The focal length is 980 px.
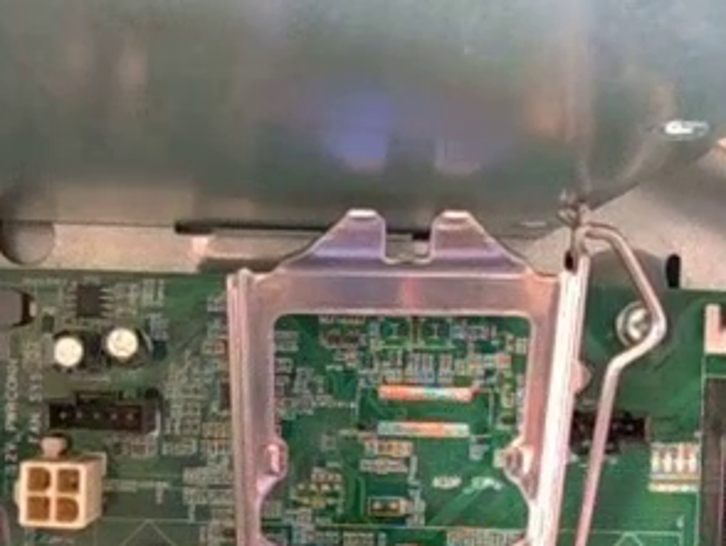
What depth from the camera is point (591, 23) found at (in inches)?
2.60

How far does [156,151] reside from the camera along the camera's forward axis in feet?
0.359

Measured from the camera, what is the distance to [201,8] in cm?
6.5

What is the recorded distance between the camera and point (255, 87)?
3.26 inches

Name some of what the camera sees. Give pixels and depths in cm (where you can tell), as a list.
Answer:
- metal load plate (388,258): 13.2 cm
- wire retention lever (598,478)

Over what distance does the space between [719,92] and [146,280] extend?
10.0cm

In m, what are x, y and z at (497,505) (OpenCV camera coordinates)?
(0.022, 0.038, 0.156)

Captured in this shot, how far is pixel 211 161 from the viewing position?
0.371 feet

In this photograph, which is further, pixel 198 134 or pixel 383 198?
pixel 383 198

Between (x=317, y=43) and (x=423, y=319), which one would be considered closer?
(x=317, y=43)

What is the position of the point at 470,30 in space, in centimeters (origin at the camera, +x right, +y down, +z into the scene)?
(0.7, -1.6, 6.8)

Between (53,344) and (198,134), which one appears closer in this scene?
(198,134)

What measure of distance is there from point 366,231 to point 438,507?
53mm

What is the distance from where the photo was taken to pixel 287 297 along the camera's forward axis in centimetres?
13.3

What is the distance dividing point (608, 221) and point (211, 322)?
69 mm

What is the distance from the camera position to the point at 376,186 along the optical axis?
0.413ft

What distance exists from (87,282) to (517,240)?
0.235 ft

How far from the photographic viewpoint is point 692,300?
161 mm
